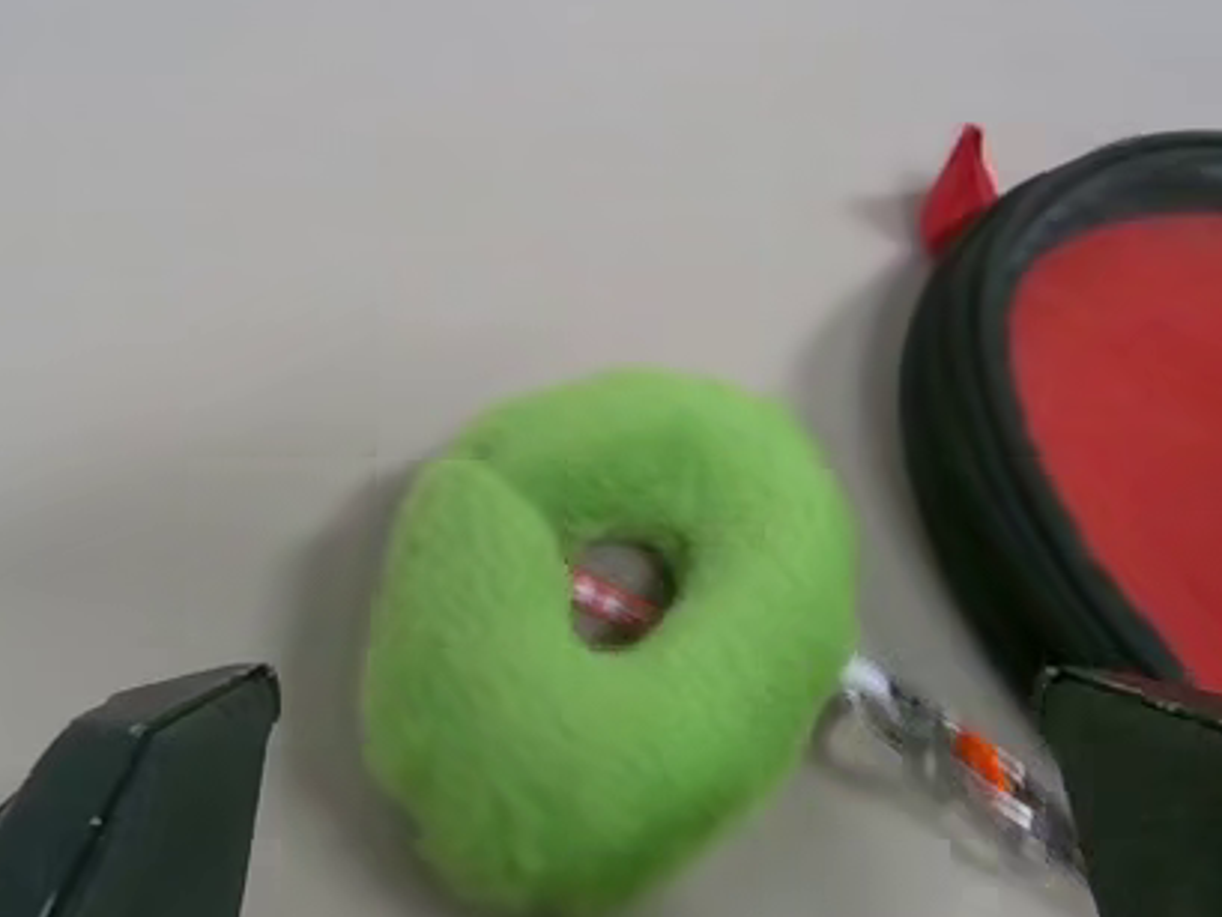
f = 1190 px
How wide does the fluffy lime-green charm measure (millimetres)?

58

